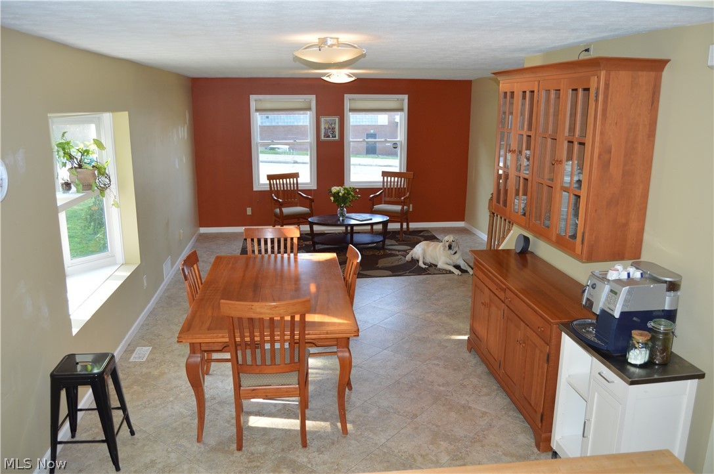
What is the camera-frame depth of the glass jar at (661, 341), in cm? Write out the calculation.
Opposite edges: (661, 318), (661, 365)
Real size across the view ≈ 22.9 cm
Size in the image = 365 - 318 = 47 px
Focal length ≈ 540 px
Depth = focal length * real size / size in the image = 540 * 22.9 / 47 = 263.1 cm
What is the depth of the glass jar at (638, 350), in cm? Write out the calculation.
Opposite edges: (641, 330), (636, 366)
Real size across the view ≈ 17.8 cm
Size in the image = sqrt((641 - 636)^2 + (366 - 330)^2) = 36 px
Depth = focal length * real size / size in the image = 540 * 17.8 / 36 = 267.0 cm
